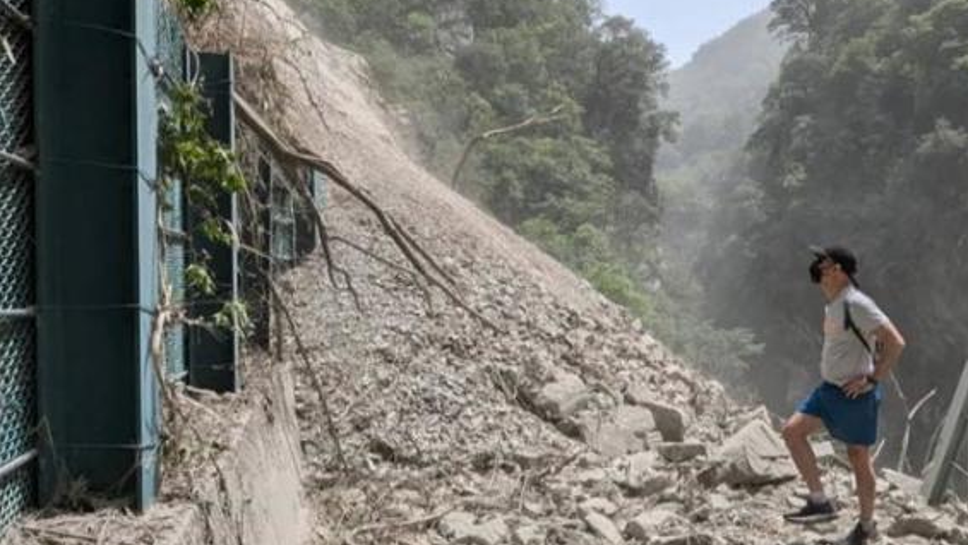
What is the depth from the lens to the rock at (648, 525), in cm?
412.9
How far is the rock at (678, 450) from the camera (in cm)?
529.9
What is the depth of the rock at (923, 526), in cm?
426.2
